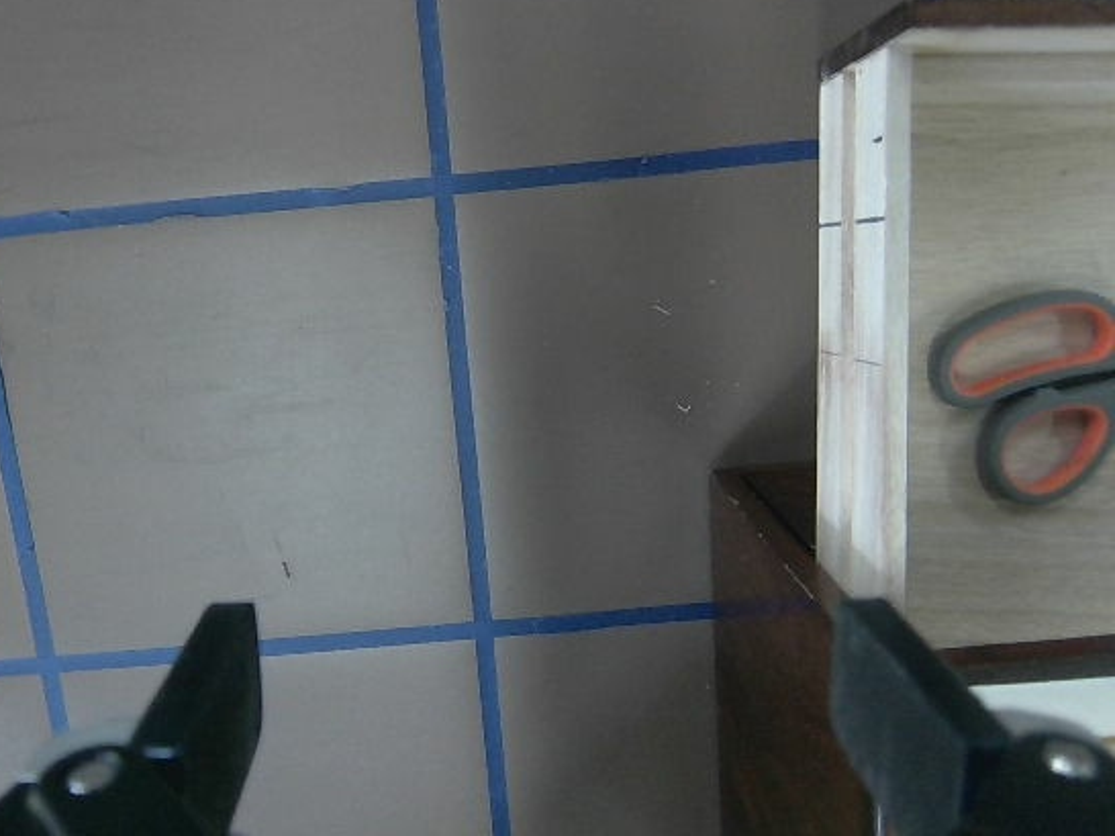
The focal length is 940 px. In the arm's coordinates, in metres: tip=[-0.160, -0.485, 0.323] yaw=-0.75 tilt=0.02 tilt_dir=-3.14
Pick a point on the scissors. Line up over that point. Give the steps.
Scissors: pixel (1030, 356)
Going straight down, the gripper lands at: (502, 383)
Error right in the image ~ 0.195 m
Error up in the image ~ 0.028 m
Image right, in the arm's axes = (cos(yaw), sin(yaw)) = (cos(-0.75), sin(-0.75)) = (0.732, -0.682)
Image up, in the arm's axes = (-sin(yaw), cos(yaw)) = (0.682, 0.732)
Move = error right * image right + error up * image up = 0.195 * (0.732, -0.682) + 0.028 * (0.682, 0.732) = (0.162, -0.112) m
New position = tip + move = (-0.160, -0.485) + (0.162, -0.112) = (0.002, -0.597) m
Distance to move = sqrt(0.162**2 + (-0.112)**2) = 0.197 m
Lined up before moving (within 0.02 m)? 0.197 >= 0.02, so no
